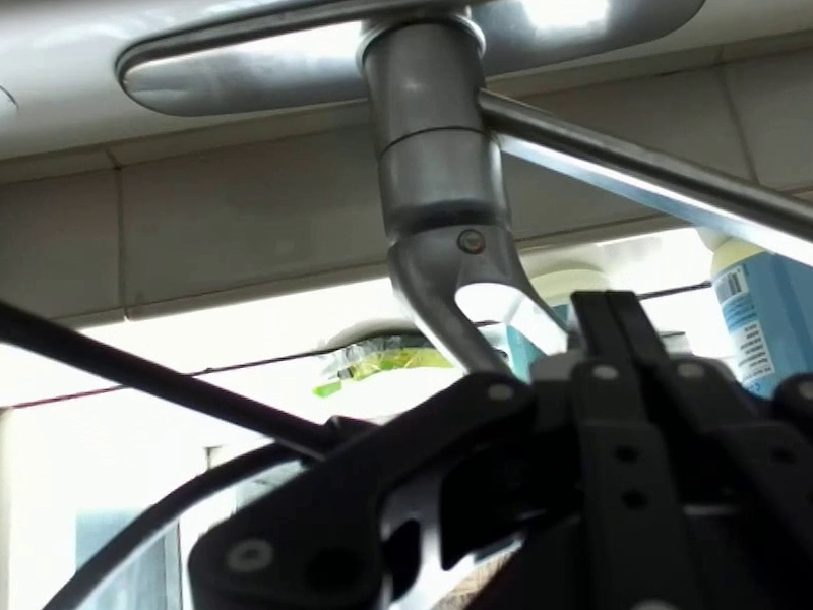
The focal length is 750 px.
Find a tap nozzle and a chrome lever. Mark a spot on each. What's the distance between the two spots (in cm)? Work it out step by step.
Tap nozzle: pixel (783, 218), depth ≈ 25.0 cm
Chrome lever: pixel (426, 268), depth ≈ 25.8 cm
Gap across the image ≈ 12.1 cm
Depth gap = 25.8 − 25.0 = 0.8 cm
Distance = √(gap across the image² + depth gap²) = √(12.1² + 0.8²) = 12.1 cm
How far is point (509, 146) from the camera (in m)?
0.291
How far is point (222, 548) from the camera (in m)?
0.086
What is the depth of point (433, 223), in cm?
26.6
